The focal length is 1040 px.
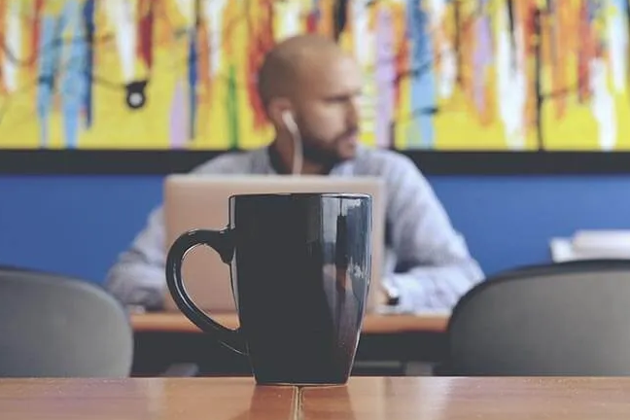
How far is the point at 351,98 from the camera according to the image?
314 centimetres

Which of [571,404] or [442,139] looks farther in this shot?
[442,139]

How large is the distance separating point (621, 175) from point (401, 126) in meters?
0.69

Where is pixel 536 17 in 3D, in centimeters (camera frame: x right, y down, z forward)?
(68, -59, 318)

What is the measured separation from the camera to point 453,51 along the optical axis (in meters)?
3.18

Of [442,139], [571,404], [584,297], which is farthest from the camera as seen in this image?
[442,139]

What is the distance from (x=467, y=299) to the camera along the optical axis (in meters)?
1.37

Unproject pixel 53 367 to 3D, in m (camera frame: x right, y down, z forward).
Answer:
(-0.37, 0.22, 1.46)

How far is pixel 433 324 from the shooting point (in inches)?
74.9

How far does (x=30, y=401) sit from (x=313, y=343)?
0.16m

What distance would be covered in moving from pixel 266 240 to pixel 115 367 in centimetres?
97

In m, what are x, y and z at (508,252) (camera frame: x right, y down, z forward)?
(0.59, 0.13, 3.17)

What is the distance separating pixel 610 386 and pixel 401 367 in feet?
4.36

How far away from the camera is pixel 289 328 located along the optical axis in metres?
0.59

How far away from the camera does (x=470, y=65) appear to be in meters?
3.18

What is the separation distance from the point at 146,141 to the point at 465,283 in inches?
46.4

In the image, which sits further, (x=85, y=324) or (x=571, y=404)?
(x=85, y=324)

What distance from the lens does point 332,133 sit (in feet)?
10.3

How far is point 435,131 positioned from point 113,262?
3.49ft

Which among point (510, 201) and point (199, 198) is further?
point (510, 201)

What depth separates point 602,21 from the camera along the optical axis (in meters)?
3.18

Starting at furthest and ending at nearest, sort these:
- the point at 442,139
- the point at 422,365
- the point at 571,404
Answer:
the point at 442,139 > the point at 422,365 > the point at 571,404

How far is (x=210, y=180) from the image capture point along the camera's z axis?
6.24 ft
